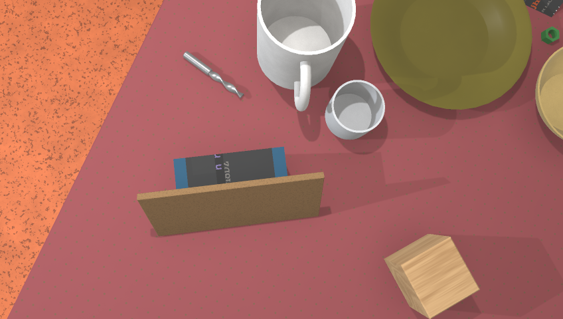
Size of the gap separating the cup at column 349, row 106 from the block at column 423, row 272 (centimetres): 13 cm
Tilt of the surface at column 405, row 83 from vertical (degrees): 62 deg
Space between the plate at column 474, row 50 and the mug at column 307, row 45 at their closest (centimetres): 4 cm
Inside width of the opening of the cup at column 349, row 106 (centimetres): 5 cm
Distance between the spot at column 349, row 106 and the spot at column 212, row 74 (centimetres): 15 cm
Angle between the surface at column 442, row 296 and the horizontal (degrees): 0 deg
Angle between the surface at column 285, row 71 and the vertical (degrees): 0 deg
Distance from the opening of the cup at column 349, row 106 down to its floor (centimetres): 4 cm
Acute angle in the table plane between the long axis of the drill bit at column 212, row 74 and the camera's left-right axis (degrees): 36 deg
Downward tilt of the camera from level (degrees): 82 deg
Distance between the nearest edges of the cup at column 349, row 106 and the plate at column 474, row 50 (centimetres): 3 cm
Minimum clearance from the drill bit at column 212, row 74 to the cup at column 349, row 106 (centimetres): 9 cm
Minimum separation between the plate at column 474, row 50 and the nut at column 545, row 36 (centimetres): 3 cm
